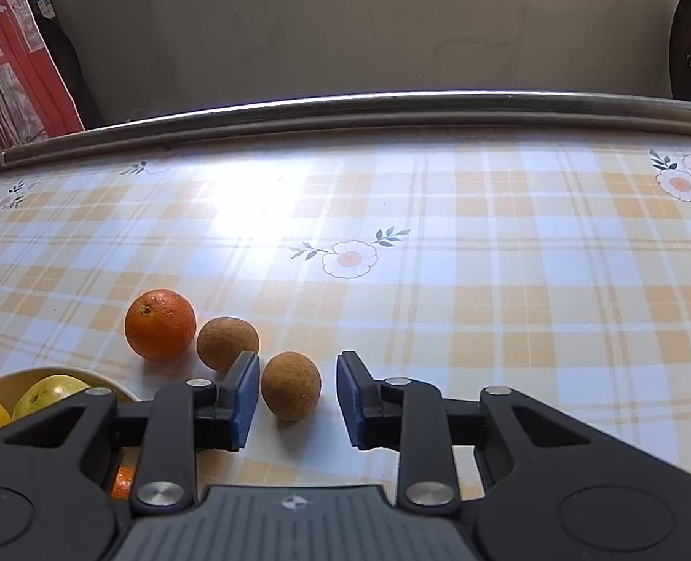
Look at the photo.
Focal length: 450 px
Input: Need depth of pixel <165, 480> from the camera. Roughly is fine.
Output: 6 centimeters
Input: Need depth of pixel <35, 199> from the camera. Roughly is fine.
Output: 39 centimeters
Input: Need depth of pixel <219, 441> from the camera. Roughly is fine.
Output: 9 centimeters
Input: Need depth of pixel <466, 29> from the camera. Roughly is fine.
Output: 113 centimeters
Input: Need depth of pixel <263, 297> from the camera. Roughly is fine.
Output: 25 centimeters
